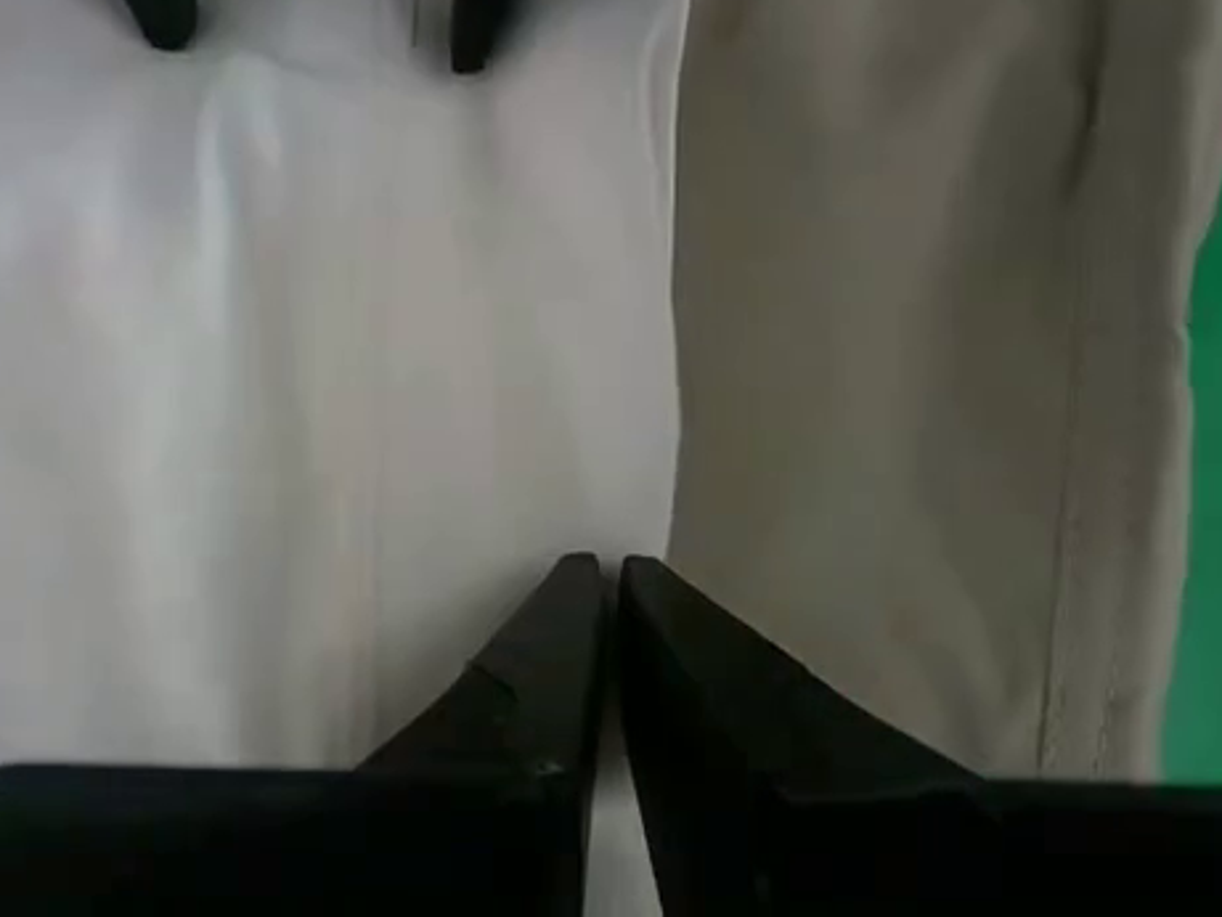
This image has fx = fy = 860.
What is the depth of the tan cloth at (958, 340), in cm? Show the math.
True size ~ 6.8 cm
Opposite edges: (677, 300), (1184, 373)
Size in pixels = sqrt((1184 - 677)**2 + (373 - 300)**2) = 512 px
Distance from the camera = focal length * true size / size in pixels = 860 * 6.8 / 512 = 11.4 cm
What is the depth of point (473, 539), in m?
0.110
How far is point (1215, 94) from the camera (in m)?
0.118
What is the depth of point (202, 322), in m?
0.107
